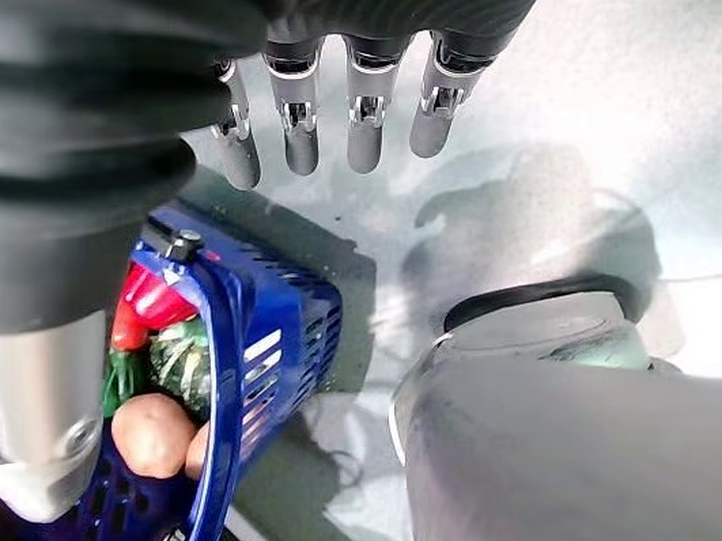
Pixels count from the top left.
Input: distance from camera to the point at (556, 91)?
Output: 22in.
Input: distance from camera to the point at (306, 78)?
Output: 6in.
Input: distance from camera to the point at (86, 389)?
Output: 2in.
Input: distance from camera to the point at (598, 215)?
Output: 22in.
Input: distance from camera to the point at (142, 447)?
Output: 17in.
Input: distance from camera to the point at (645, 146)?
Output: 21in.
